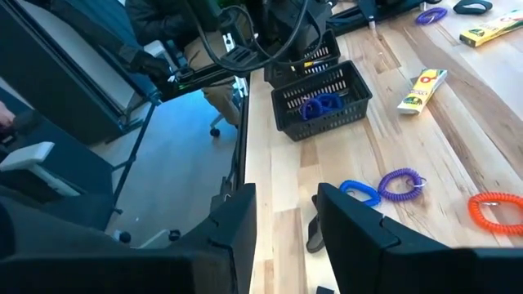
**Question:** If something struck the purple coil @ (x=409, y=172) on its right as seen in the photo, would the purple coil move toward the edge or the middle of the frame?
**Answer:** The middle.

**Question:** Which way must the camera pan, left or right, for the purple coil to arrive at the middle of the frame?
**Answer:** Right.

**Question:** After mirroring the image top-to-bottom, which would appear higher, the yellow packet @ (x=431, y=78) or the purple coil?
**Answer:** The purple coil.

